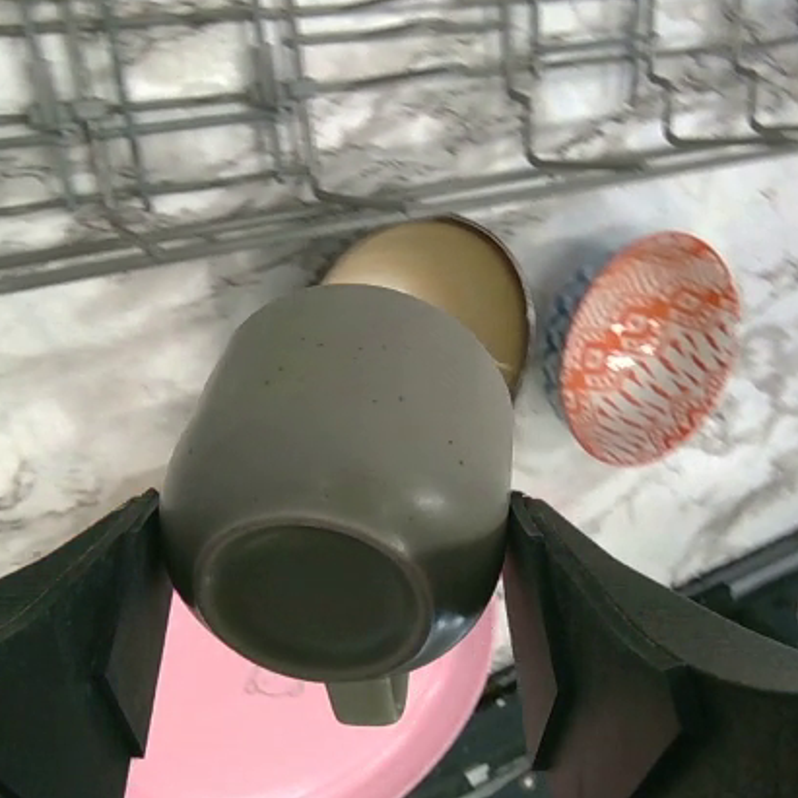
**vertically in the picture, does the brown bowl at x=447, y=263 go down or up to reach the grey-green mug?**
down

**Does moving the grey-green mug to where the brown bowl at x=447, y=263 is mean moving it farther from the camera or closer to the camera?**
farther

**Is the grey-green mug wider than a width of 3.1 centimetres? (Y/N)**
Y

